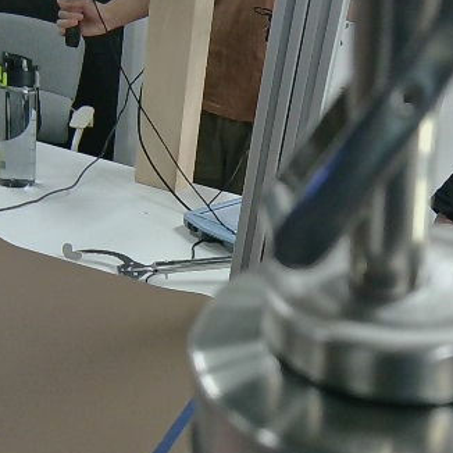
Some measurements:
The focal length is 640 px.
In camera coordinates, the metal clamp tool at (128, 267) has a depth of 96 centimetres.
